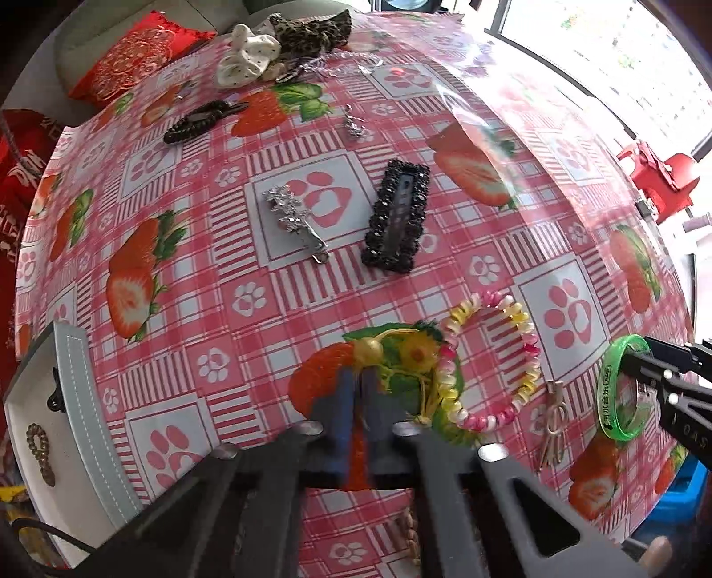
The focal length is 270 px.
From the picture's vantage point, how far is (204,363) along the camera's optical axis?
0.421ft

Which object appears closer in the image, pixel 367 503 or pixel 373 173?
pixel 367 503

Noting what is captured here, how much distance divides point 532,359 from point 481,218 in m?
0.090

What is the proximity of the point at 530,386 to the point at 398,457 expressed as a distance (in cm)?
9.5

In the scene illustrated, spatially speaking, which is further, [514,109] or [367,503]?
[514,109]

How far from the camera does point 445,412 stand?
12.4 cm

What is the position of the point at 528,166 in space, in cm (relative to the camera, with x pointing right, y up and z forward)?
(13.4, 10.9, 16.7)

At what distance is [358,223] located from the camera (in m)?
0.150

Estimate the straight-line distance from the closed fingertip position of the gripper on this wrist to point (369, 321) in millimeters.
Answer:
27

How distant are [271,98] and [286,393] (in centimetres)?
24.0

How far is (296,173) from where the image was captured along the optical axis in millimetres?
160

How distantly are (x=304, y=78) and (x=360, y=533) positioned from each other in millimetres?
352

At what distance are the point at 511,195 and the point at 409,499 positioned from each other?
0.646 feet

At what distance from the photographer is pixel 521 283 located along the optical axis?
5.58 inches

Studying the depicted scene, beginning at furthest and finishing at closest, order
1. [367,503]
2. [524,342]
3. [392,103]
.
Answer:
[392,103], [524,342], [367,503]

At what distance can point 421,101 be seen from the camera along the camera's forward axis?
0.184 metres

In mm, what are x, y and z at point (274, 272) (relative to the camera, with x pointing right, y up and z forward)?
(-45, 17, 142)

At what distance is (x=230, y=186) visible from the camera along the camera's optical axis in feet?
0.518

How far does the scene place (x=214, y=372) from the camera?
0.419ft

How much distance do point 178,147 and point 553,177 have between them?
31.8 cm

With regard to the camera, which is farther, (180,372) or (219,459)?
(180,372)

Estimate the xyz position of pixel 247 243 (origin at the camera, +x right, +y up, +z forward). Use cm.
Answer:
(-6.4, 3.5, 14.7)

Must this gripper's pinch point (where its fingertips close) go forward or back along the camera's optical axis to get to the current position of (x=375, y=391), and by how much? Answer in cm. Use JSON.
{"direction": "back", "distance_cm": 3.0}

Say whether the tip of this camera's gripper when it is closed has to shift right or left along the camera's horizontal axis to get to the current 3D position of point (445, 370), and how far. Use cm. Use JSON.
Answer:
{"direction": "right", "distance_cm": 4.2}

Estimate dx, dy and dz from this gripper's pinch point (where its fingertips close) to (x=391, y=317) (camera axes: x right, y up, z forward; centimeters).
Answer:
(1.7, 2.8, 0.6)

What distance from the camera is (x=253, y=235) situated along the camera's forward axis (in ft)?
0.485

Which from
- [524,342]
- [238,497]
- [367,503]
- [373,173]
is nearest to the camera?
[238,497]
